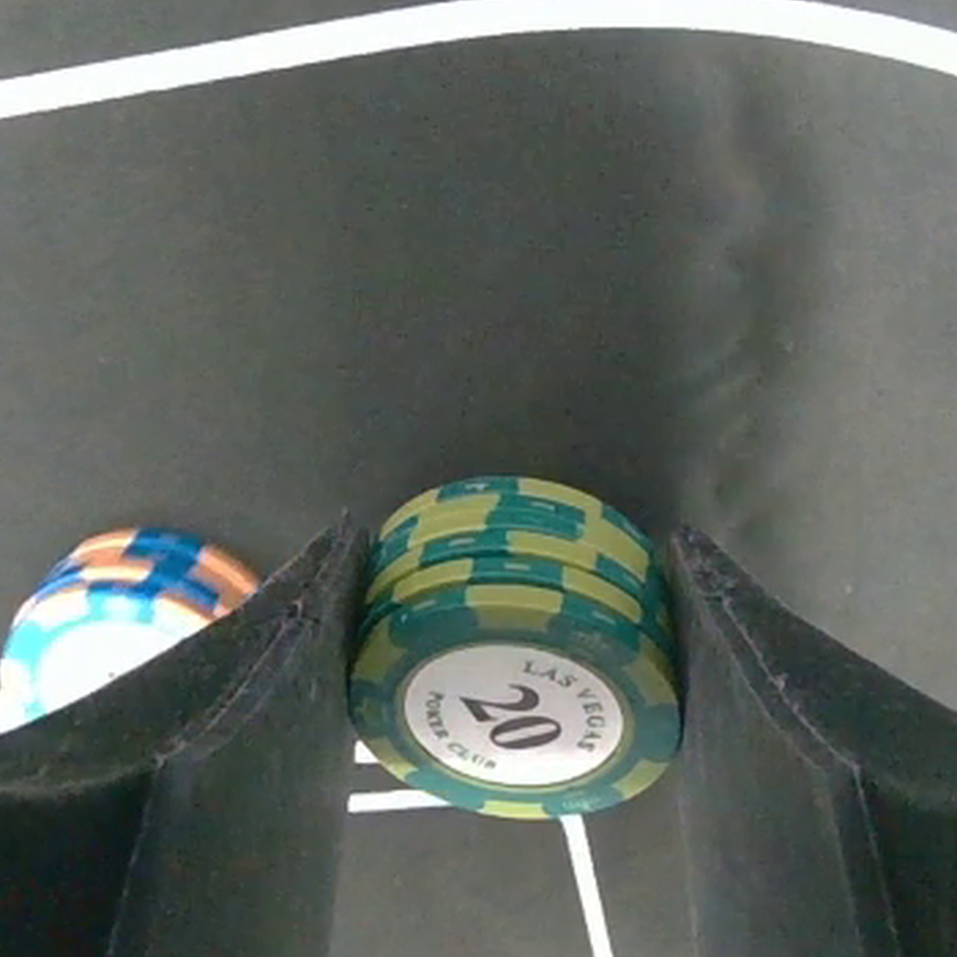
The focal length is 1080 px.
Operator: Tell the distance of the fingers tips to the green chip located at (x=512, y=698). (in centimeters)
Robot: 3.1 centimetres
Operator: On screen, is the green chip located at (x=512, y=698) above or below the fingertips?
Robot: below
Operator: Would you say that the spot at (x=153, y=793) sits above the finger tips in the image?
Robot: no
